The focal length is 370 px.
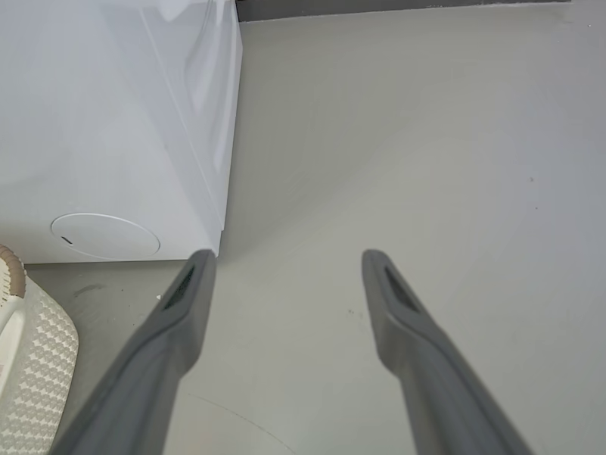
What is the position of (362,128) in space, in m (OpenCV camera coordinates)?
(0.094, -0.162, 0.617)

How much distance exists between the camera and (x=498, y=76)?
0.67 metres

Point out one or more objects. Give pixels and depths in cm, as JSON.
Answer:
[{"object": "basket", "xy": [50, 335], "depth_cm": 34.7}]

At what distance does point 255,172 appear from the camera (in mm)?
576

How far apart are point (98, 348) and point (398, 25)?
0.78 m

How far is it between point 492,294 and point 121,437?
48.0 centimetres

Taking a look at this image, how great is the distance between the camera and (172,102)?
31.2 centimetres

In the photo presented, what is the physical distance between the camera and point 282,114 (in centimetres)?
64.5

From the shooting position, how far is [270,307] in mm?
458

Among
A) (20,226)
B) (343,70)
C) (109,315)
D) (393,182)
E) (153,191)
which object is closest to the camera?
(153,191)

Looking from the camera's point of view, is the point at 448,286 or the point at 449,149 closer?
the point at 448,286

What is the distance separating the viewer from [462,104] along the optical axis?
637 millimetres

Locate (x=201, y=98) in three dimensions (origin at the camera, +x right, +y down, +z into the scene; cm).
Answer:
(-11.3, -14.3, 40.9)

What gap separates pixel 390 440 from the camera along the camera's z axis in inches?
14.92

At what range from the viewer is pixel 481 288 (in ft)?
1.52

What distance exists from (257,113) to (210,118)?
20.9cm

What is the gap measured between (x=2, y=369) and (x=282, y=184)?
39.7 centimetres

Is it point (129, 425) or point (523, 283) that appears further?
point (523, 283)
